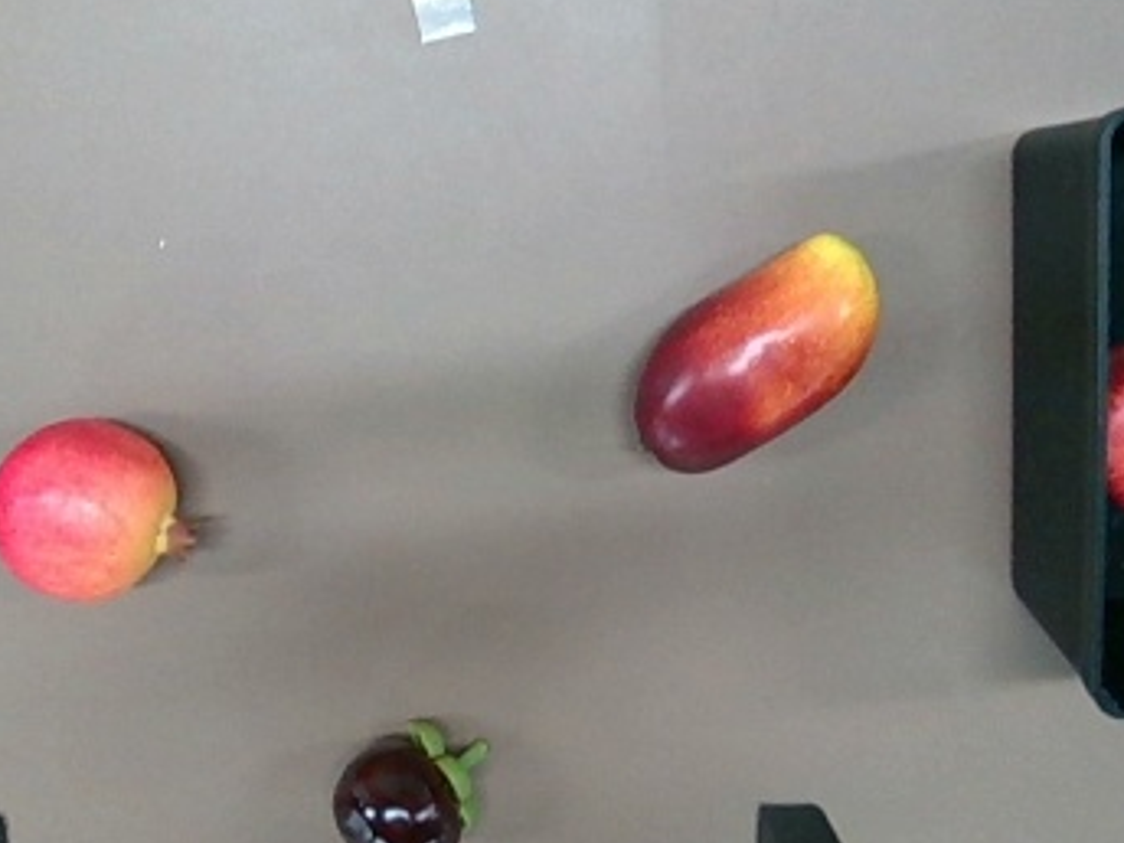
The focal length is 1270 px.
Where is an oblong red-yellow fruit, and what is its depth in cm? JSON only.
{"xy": [782, 338], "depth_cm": 51.4}
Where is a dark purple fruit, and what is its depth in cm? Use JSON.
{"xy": [406, 789], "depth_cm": 55.7}
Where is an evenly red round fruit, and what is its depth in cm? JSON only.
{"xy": [86, 495], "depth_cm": 51.7}
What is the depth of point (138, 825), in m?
0.613
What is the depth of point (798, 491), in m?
0.582
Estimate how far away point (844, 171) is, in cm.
55.7
